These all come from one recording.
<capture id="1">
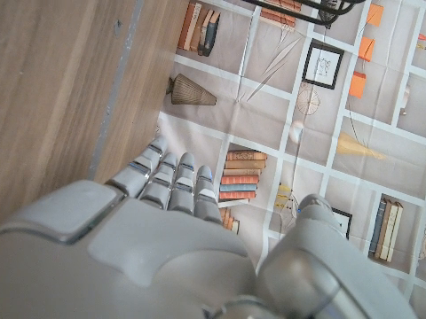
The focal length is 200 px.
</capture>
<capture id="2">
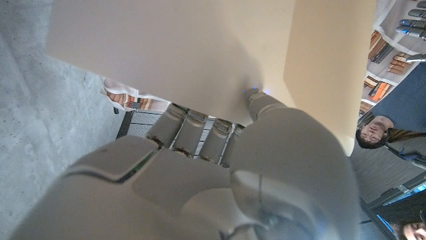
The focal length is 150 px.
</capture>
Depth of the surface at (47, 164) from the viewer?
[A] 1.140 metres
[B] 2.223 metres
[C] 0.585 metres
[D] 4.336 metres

C

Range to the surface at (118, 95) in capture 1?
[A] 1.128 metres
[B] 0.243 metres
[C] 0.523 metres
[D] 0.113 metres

B

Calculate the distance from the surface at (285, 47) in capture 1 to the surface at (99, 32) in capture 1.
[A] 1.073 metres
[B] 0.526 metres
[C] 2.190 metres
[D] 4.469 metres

B

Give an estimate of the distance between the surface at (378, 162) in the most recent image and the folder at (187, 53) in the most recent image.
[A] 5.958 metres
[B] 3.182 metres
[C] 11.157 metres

B

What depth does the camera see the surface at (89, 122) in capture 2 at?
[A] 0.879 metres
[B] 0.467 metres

A

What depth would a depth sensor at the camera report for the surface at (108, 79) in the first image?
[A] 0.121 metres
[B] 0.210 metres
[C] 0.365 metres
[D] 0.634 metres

B

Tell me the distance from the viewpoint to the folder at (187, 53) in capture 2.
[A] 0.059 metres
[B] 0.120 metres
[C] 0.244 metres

B

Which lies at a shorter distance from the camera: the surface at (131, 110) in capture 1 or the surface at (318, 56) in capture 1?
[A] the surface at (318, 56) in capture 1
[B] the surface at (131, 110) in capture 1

B

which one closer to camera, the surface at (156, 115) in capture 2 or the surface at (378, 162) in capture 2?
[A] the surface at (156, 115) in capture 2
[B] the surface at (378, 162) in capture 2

A

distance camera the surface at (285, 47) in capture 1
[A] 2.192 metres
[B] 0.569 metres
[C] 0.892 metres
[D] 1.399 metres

B

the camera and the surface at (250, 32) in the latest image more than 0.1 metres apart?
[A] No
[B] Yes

B

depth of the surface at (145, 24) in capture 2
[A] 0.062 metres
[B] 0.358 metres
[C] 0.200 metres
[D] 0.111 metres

D

